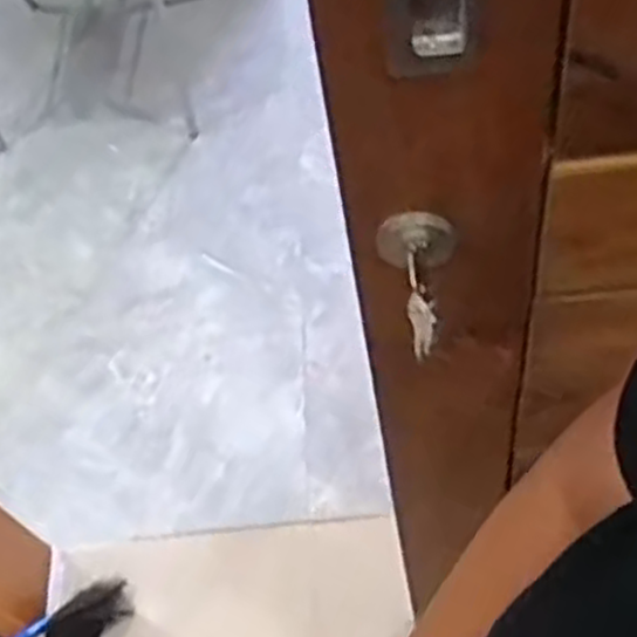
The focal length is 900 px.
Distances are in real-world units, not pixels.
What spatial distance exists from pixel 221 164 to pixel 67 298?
0.378m

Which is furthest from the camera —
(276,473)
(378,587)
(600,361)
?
(276,473)

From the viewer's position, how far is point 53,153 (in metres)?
1.850

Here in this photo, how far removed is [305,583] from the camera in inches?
52.93

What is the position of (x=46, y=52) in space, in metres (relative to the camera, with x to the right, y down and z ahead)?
(-0.577, -0.573, 2.002)

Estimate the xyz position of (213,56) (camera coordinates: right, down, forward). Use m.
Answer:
(-0.212, -0.545, 1.900)

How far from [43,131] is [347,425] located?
87.8 centimetres

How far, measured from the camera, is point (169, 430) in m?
1.488

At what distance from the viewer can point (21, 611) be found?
123.1 cm

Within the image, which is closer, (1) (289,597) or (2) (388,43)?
(2) (388,43)

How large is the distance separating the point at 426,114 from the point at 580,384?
0.325 meters

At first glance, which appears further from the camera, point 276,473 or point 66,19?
point 66,19

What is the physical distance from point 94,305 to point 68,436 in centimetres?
31.1

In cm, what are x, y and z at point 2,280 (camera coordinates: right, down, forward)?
(-57.3, -7.1, 172.8)

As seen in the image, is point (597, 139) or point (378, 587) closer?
point (597, 139)

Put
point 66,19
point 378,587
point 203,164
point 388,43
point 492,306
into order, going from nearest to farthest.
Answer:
point 388,43
point 492,306
point 378,587
point 203,164
point 66,19

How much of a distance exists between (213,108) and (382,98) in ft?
4.676

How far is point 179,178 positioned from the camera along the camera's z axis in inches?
70.58

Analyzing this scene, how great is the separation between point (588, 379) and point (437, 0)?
1.246 feet

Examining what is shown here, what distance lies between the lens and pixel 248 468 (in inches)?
58.50

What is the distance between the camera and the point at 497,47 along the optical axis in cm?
40.9

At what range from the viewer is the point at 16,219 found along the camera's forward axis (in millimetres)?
1792

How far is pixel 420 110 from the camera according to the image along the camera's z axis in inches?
17.50
